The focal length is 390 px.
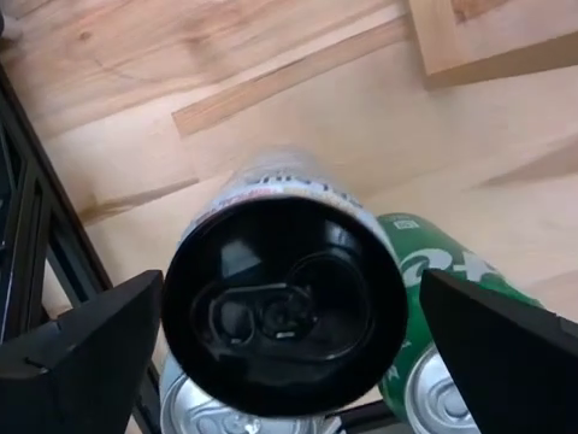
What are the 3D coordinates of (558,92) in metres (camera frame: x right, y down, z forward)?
(0.153, -0.071, 0.233)

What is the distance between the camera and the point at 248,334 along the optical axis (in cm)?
9.6

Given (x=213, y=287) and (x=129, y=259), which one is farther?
(x=129, y=259)

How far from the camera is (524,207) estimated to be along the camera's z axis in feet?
0.820

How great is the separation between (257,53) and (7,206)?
0.155 metres

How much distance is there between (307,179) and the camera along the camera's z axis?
9.4 cm

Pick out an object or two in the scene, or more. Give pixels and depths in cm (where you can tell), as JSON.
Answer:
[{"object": "table", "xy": [234, 97], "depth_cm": 22.7}, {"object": "green can", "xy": [406, 341]}]

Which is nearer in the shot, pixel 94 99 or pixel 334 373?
pixel 334 373

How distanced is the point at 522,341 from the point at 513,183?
20.0 centimetres

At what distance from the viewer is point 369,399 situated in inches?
11.17

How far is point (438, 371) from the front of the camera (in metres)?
0.133

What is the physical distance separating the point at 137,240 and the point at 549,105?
25.9 centimetres

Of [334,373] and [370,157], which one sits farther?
[370,157]

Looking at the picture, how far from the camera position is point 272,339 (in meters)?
0.097

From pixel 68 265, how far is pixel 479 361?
223 millimetres

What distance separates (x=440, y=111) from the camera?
234mm

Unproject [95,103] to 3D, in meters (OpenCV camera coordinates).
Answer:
(-0.115, -0.068, 0.224)

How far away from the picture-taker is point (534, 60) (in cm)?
22.2
